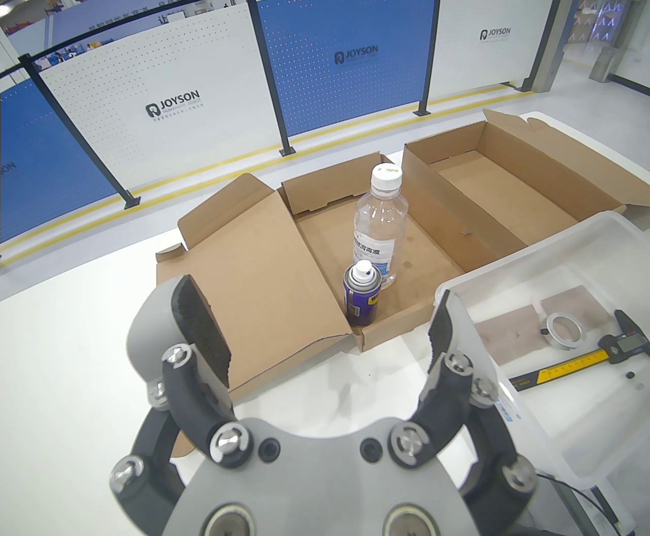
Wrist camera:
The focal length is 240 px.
[request] Tell me the distance between the spray can at <361, 297> and the digital caliper at <574, 363>. No need to be exact.
[reply] about 11 inches
[request] Distance of the spray can at <361, 297> from camera < 8.3 inches?
[reply] no
[request] Determine the distance from the surface at <501, 101> to the surface at <164, 34>. No need to be exact.
[reply] about 120 inches
[request] Could you estimate how far the surface at <179, 163> is from the camera? No need to be exact.
[reply] about 81 inches
[request] Now find how far the surface at <310, 39> is from the surface at <179, 163>. No need to be exact.
[reply] about 57 inches
[request] how far apart the surface at <296, 283> and the surface at <114, 386>
No need to be exact.
[reply] about 12 inches
